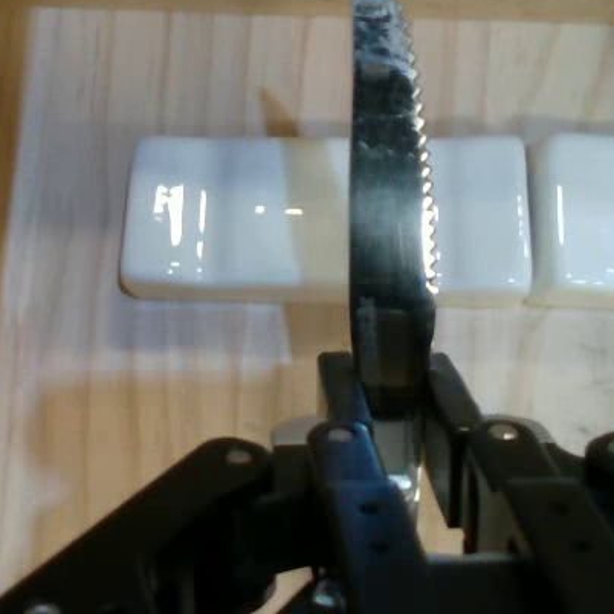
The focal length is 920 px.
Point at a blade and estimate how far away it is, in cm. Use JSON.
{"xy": [393, 232], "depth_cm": 16.7}
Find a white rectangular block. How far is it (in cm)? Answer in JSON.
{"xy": [234, 217], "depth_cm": 24.1}
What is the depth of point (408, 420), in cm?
17.3
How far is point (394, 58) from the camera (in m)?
0.17
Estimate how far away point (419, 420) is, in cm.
17.3
